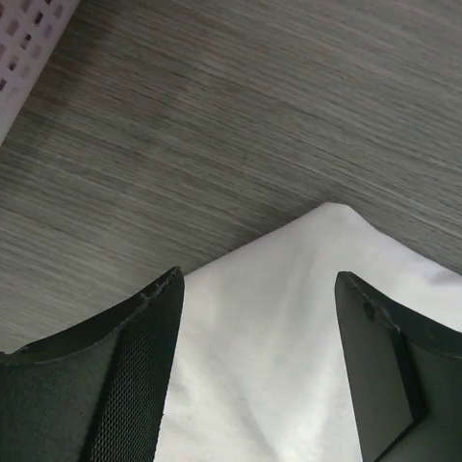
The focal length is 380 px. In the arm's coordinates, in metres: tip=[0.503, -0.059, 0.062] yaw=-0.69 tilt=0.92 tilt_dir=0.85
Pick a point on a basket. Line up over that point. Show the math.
Basket: at (11, 36)
Spot straight below the gripper: (259, 271)
Error right in the picture: about -0.101 m
Error up in the picture: about 0.097 m
Picture right, in the arm's axes = (cos(yaw), sin(yaw)) = (cos(-0.69), sin(-0.69)) = (0.771, -0.637)
Picture up, in the arm's axes = (-sin(yaw), cos(yaw)) = (0.637, 0.771)
Move = error right * picture right + error up * picture up = -0.101 * (0.771, -0.637) + 0.097 * (0.637, 0.771) = (-0.016, 0.139) m
New position = tip + move = (0.503, -0.059) + (-0.016, 0.139) = (0.487, 0.080) m
Distance to move = sqrt((-0.016)^2 + 0.139^2) = 0.140 m
Already lined up (within 0.02 m)? 0.140 >= 0.02, so no
